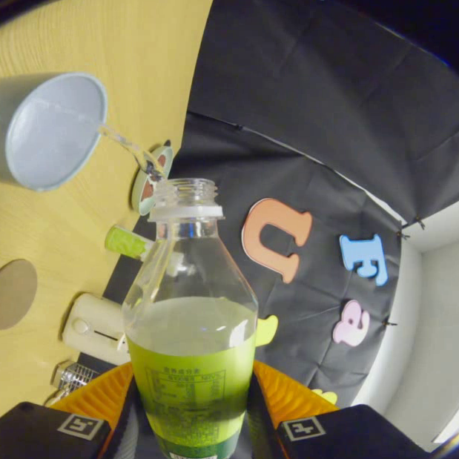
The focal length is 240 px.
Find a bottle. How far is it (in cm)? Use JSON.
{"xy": [189, 306], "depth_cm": 9.5}
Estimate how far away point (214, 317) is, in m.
0.094
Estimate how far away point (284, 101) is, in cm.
68.6
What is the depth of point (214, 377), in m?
0.091
